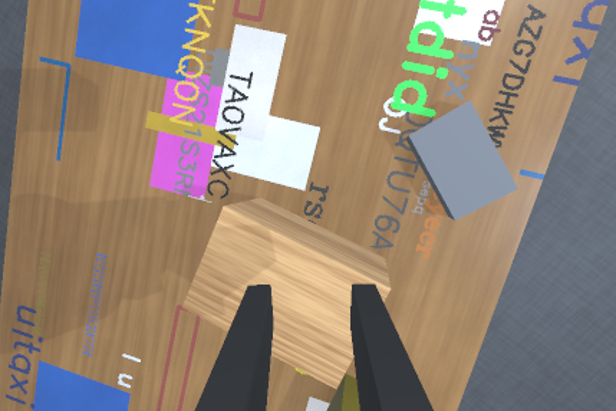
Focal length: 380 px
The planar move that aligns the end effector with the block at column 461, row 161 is 7 centimetres to the right and 1 centimetre up.
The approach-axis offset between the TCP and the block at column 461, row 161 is 10 centimetres.
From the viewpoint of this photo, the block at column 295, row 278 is 17 centimetres away.
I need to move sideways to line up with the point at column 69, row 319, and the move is 16 centimetres to the left.
